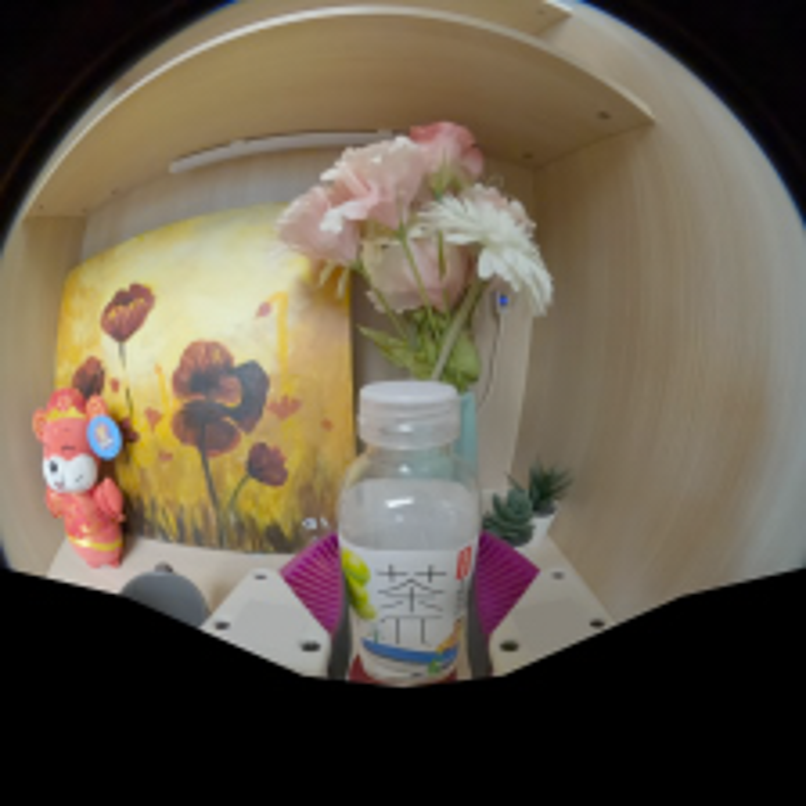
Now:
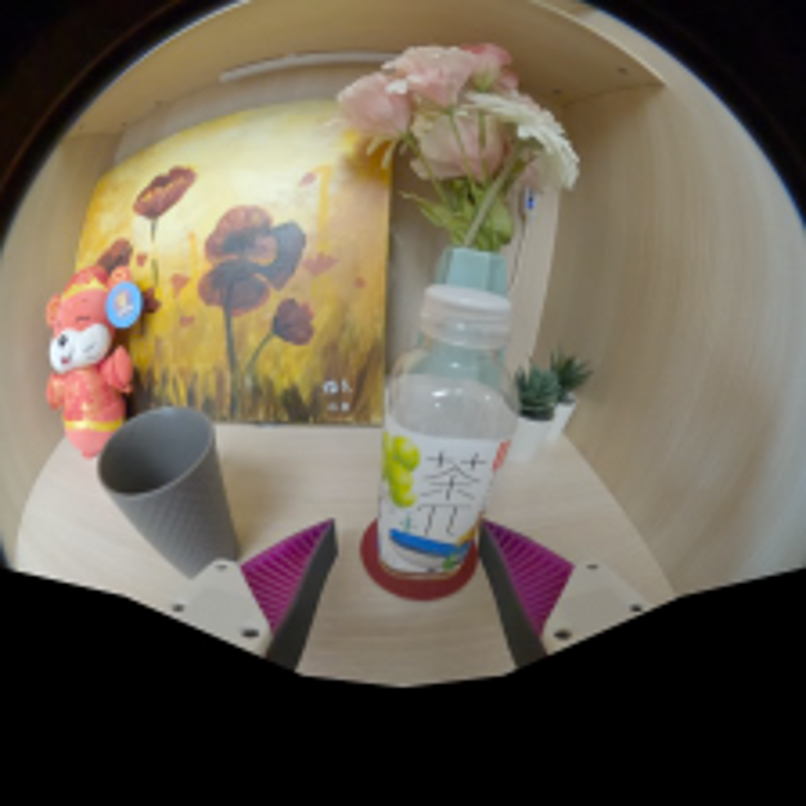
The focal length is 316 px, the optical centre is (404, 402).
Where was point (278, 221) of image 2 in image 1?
[239, 360]
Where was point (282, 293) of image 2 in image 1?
[252, 437]
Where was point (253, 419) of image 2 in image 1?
[241, 549]
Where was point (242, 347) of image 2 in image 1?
[222, 486]
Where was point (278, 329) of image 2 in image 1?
[253, 471]
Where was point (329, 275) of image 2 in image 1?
[296, 418]
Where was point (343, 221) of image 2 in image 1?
[304, 359]
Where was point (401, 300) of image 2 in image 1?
hidden
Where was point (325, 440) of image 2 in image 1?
hidden
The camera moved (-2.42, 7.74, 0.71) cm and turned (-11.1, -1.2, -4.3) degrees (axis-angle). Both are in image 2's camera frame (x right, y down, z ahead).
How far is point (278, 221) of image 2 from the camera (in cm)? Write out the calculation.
Same point in image 1: (239, 360)
Lens distortion: too large to triangulate
Depth ≈ 26.7 cm
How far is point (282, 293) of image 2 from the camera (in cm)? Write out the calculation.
Same point in image 1: (252, 437)
Lens distortion: too large to triangulate
Depth ≈ 29.1 cm
